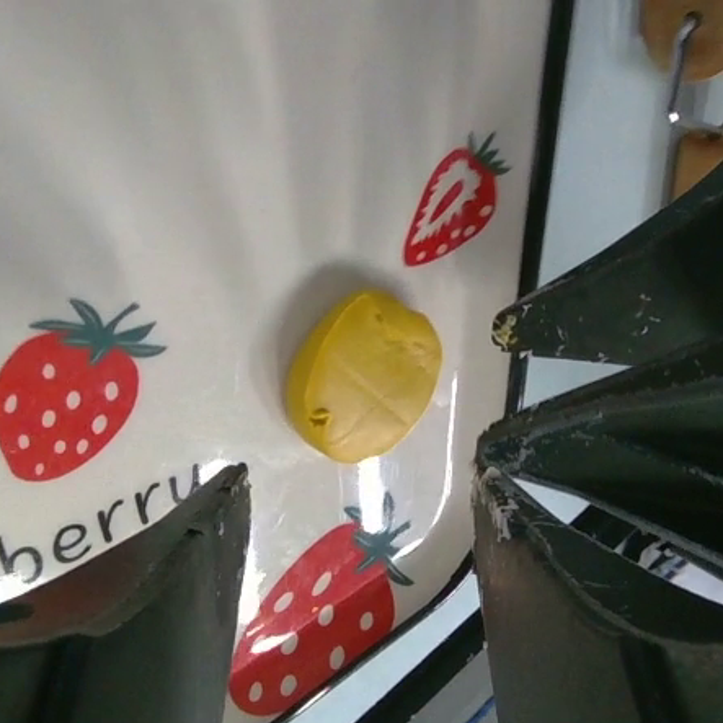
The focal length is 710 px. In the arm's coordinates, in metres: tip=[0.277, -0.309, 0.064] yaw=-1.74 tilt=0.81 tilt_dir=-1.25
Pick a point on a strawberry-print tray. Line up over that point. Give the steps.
Strawberry-print tray: pixel (35, 208)
Spot straight below the gripper: (227, 393)
Offset right in the image ≈ -0.037 m
Offset up in the image ≈ 0.056 m
Image right, in the arm's axes = (cos(yaw), sin(yaw)) = (cos(-1.74), sin(-1.74)) = (-0.168, -0.986)
Image up, in the arm's axes = (-sin(yaw), cos(yaw)) = (0.986, -0.168)
Move = offset right · image right + offset up · image up = -0.037 · (-0.168, -0.986) + 0.056 · (0.986, -0.168) = (0.061, 0.027) m
Goal = tip + move = (0.277, -0.309) + (0.061, 0.027) = (0.338, -0.282) m
Distance to move = √(0.061² + 0.027²) = 0.067 m
Lined up to begin with (within 0.02 m)? 0.067 ≥ 0.02, so no
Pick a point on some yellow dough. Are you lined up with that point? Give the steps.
Yellow dough: pixel (366, 366)
Spot straight below the gripper: (227, 393)
Offset right in the image ≈ 0.038 m
Offset up in the image ≈ -0.002 m
Image right, in the arm's axes = (cos(yaw), sin(yaw)) = (cos(-1.74), sin(-1.74)) = (-0.168, -0.986)
Image up, in the arm's axes = (-sin(yaw), cos(yaw)) = (0.986, -0.168)
Move = offset right · image right + offset up · image up = 0.038 · (-0.168, -0.986) + (-0.002) · (0.986, -0.168) = (-0.008, -0.037) m
Goal = tip + move = (0.277, -0.309) + (-0.008, -0.037) = (0.269, -0.346) m
Distance to move = √((-0.008)² + (-0.037)²) = 0.038 m
Lined up (within 0.02 m)? 0.038 ≥ 0.02, so no
